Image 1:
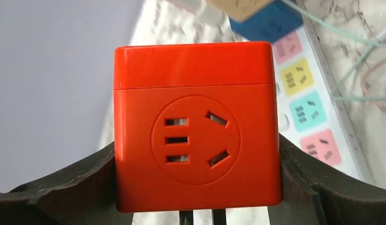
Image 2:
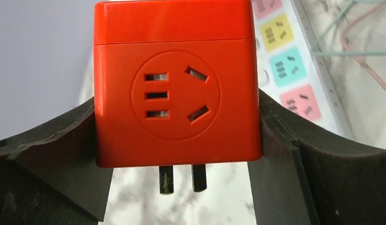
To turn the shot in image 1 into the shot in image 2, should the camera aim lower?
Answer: yes
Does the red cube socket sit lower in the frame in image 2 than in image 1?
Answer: no
